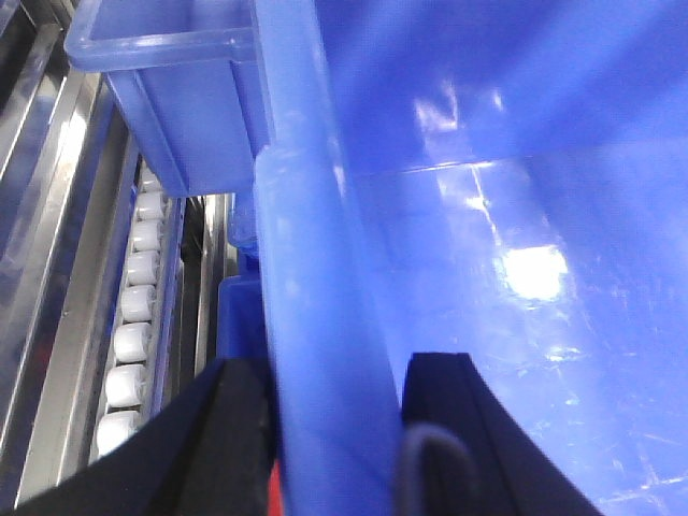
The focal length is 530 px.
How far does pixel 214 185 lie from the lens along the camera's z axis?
516 mm

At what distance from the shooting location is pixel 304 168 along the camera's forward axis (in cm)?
12.3

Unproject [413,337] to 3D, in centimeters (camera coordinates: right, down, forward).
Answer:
(4.5, 5.5, 28.3)

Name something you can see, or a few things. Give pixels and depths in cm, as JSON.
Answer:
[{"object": "blue bin", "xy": [516, 215], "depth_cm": 31.7}]

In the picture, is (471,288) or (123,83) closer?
(471,288)

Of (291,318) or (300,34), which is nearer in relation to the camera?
(291,318)

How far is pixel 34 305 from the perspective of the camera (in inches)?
17.66

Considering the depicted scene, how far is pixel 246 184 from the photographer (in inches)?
20.18

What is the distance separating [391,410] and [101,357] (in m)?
0.414

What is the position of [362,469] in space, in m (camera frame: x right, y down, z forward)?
(0.006, 0.039, 0.089)

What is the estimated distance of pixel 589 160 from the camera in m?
0.334

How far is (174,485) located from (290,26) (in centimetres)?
12.9

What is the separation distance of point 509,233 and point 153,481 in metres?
0.274

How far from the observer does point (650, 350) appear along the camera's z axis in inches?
11.02

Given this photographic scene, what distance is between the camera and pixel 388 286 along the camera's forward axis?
0.302m

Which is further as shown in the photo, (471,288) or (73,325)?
(73,325)

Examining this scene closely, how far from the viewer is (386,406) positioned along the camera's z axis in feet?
0.311

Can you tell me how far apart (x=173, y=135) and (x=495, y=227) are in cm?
28.7
